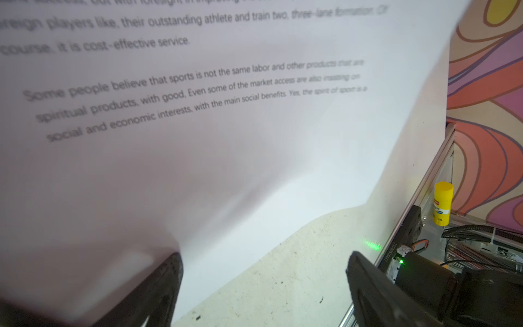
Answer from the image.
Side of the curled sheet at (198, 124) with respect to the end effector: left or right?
The curled sheet at (198, 124)? left.
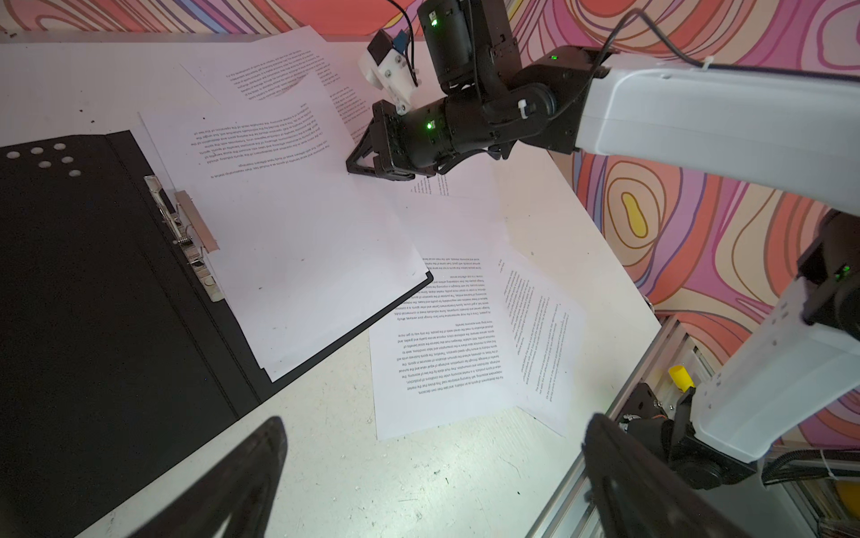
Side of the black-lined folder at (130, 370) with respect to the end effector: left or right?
The black-lined folder at (130, 370)? left.
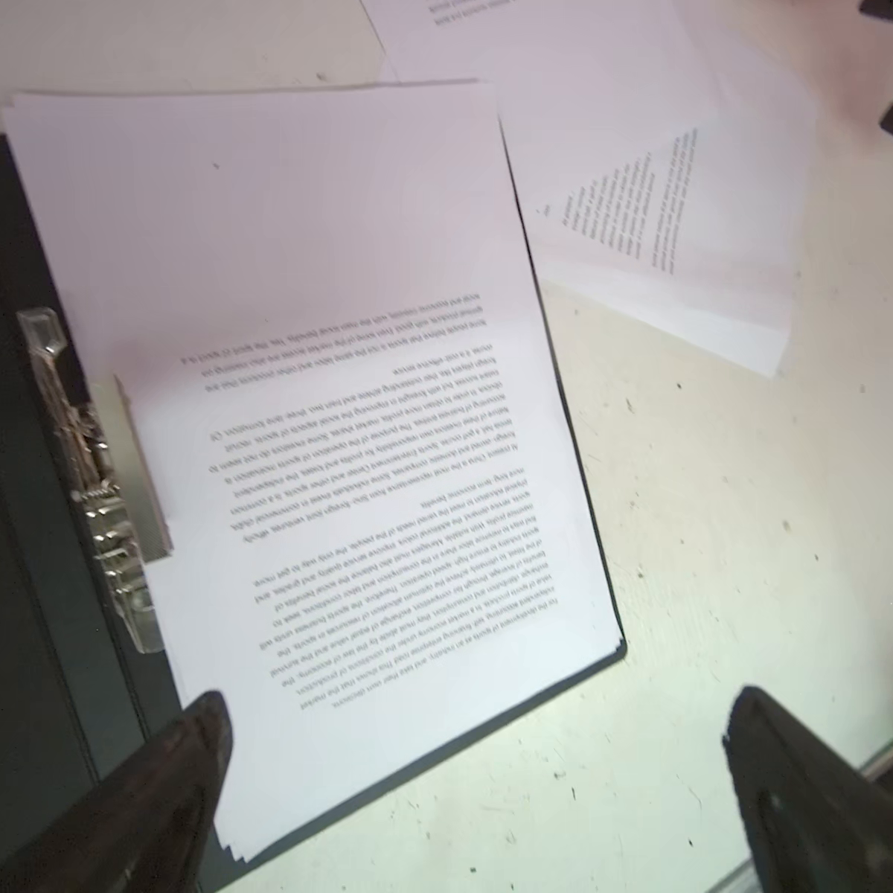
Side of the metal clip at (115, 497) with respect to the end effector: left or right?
The metal clip at (115, 497)? left.
